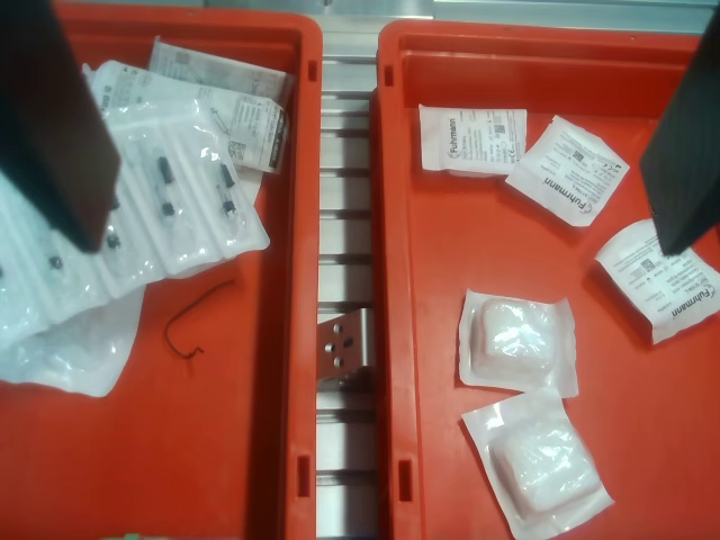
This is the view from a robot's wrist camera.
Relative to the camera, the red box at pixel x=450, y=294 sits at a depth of 506 millimetres.
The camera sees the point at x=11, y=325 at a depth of 407 millimetres.
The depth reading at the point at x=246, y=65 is 532 millimetres.
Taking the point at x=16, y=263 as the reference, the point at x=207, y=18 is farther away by 92 millimetres.
